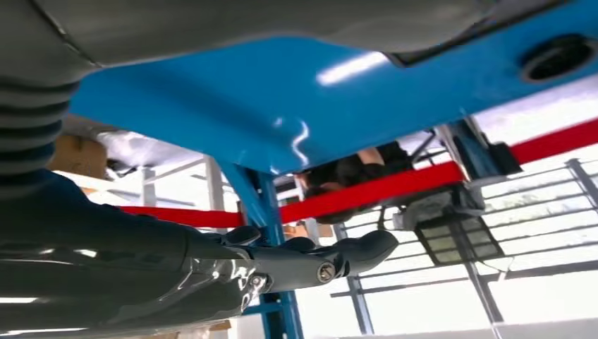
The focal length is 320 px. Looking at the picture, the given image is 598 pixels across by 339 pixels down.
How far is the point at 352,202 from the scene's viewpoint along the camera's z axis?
1.989 ft

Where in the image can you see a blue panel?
[283,106]
